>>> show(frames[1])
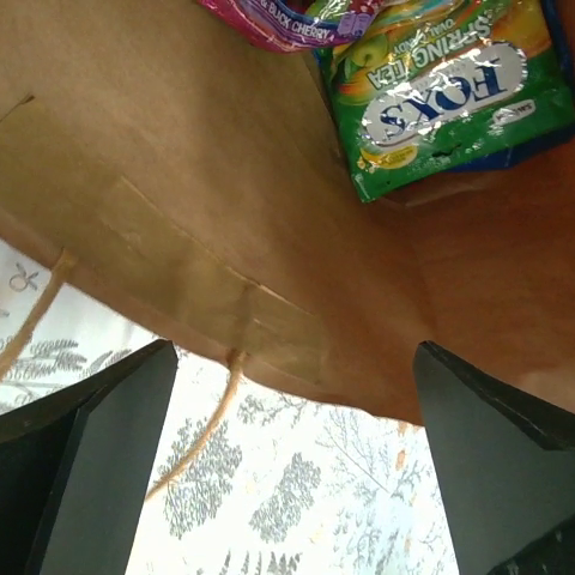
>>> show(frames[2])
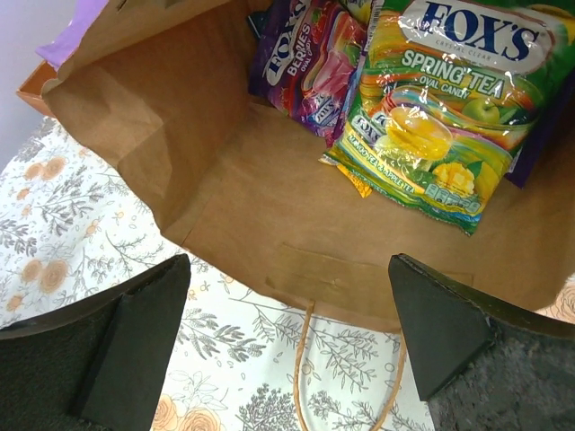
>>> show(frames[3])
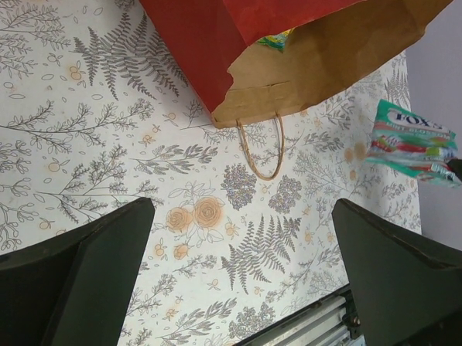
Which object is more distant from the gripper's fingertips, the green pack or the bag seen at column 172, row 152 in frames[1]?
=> the green pack
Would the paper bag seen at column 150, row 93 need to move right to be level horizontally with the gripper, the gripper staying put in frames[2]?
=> yes
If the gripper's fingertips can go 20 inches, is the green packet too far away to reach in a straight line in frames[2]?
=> no
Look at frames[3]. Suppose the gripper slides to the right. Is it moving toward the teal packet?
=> yes
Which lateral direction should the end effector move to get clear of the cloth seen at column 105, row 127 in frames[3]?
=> right
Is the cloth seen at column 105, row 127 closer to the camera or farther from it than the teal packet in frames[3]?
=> closer
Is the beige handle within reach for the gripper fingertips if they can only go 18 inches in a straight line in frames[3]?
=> yes
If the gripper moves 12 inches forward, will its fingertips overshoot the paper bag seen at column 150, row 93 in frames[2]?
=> yes
